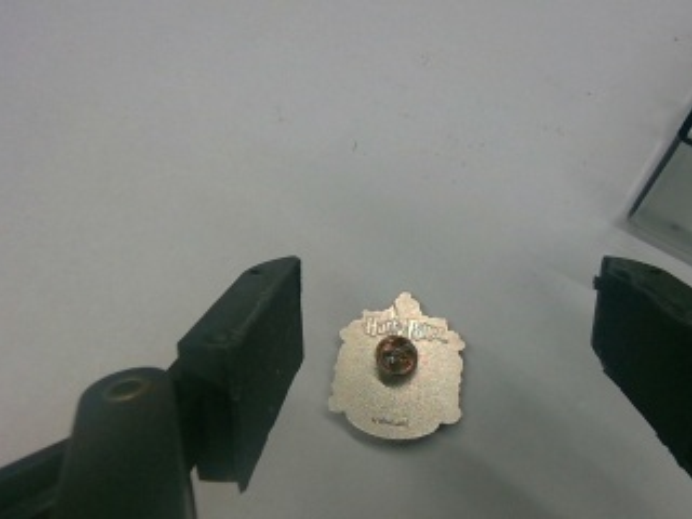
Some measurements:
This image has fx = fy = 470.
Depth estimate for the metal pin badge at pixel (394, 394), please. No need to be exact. 12 centimetres.
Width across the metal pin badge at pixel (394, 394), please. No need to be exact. 3 centimetres.
